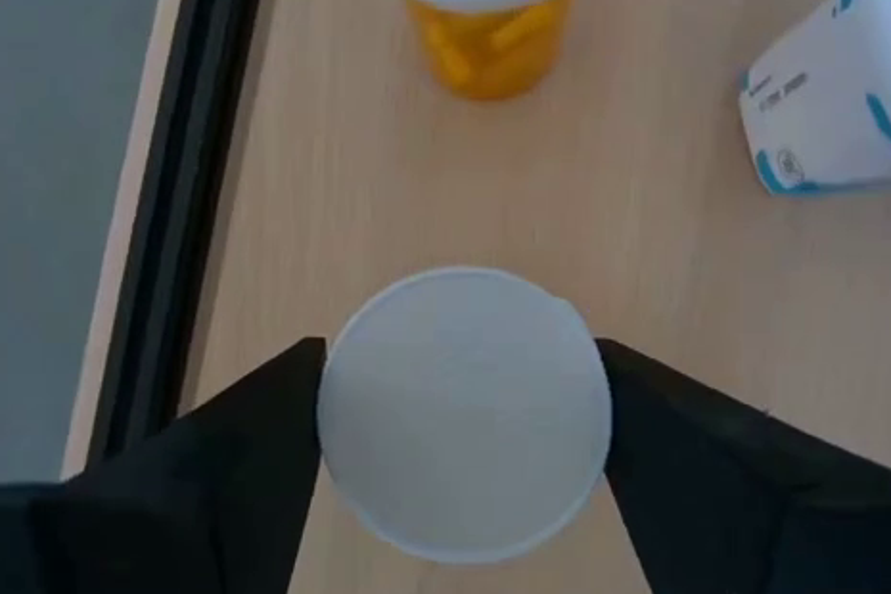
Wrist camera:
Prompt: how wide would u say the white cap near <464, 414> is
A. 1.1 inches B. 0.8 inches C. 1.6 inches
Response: C.

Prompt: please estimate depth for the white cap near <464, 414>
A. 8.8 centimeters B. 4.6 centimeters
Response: A.

